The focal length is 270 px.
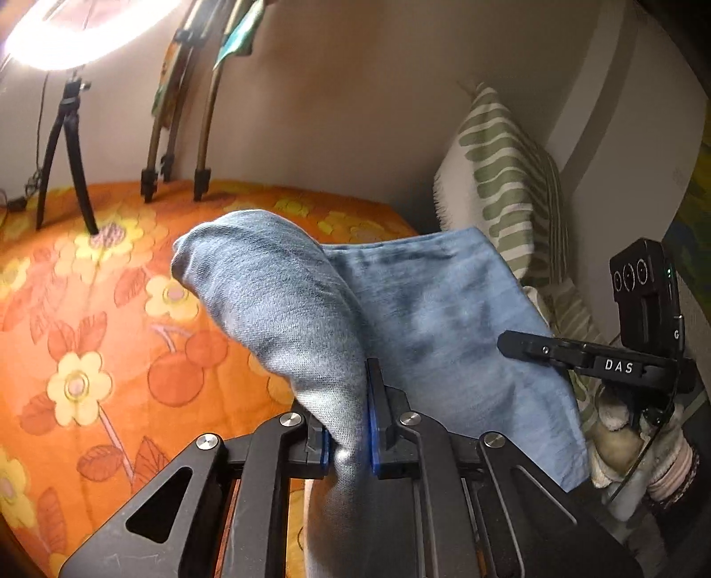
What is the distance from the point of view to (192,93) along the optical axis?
27.8cm

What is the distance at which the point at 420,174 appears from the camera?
614mm

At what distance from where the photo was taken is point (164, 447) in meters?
0.123

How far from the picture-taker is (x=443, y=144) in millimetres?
565

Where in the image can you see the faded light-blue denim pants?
(427, 311)

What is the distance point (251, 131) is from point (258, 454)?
0.484 m

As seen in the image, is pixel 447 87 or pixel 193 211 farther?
pixel 447 87

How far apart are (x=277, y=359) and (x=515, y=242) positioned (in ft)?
1.700

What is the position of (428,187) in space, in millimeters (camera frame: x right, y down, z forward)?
(201, -289, 659)

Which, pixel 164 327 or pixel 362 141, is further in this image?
pixel 362 141

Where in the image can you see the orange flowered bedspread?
[89,356]

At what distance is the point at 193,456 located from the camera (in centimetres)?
5.6

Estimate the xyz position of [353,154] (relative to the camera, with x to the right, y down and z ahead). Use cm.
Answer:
(0.4, -29.3, 50.8)

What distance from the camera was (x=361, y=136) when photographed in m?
0.481

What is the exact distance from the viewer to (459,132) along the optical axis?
0.495 metres

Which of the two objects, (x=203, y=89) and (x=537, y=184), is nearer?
(x=203, y=89)

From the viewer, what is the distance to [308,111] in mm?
398

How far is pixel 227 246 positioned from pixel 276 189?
16.72 inches

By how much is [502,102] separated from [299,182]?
0.505 m
